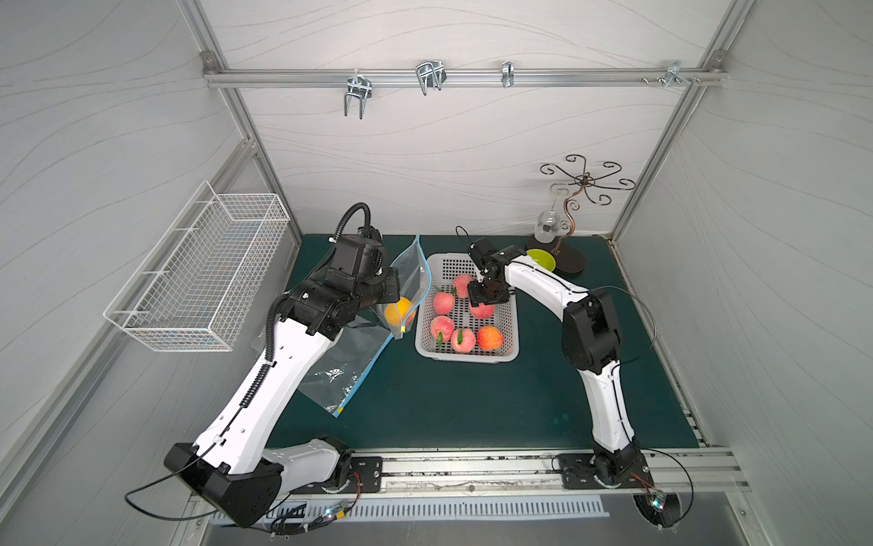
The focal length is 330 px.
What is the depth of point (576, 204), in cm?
100.1
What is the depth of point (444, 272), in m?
1.077
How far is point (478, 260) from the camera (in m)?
0.825
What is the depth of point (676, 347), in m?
0.965
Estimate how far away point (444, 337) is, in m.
0.920
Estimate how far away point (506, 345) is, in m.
0.908
